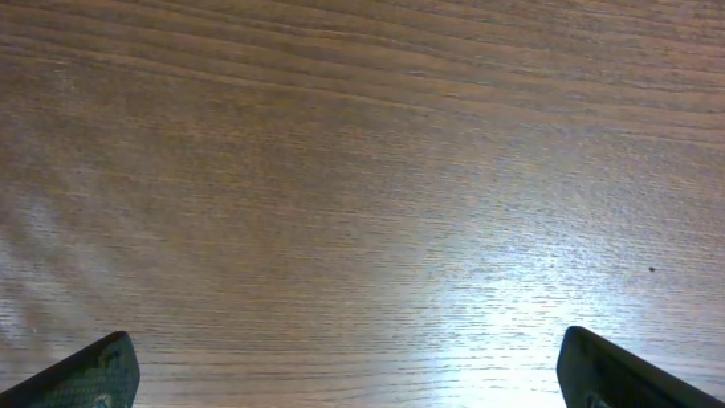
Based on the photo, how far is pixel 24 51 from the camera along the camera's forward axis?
0.538ft

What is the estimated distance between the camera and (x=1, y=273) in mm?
196

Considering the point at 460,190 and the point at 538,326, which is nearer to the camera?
the point at 460,190

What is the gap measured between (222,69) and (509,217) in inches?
5.95

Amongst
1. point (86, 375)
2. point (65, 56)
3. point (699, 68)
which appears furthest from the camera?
point (699, 68)

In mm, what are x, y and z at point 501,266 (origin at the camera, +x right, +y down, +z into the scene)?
(72, 33, 227)

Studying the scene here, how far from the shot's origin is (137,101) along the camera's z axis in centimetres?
17.6

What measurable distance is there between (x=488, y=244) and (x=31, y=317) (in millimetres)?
230

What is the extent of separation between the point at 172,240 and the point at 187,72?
7.8 cm

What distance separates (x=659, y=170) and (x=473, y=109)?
104 mm

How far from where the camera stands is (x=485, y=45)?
0.606 feet

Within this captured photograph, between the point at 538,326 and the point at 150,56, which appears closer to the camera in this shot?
the point at 150,56

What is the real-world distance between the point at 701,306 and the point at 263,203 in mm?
256

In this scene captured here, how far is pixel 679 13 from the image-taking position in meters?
0.19

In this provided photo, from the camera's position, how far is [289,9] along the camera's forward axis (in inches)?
6.71

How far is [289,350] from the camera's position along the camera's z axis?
0.23 metres

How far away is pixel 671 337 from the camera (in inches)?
10.19

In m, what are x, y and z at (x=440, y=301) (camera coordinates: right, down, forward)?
(0.041, 0.052, 0.230)

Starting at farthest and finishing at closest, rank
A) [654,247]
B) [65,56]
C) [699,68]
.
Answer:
[654,247] → [699,68] → [65,56]

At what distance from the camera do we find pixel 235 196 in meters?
0.20

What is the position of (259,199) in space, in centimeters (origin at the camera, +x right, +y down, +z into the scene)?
(-4.8, -0.2, 19.8)

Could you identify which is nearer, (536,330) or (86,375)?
(86,375)

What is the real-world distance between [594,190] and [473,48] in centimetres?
9.6
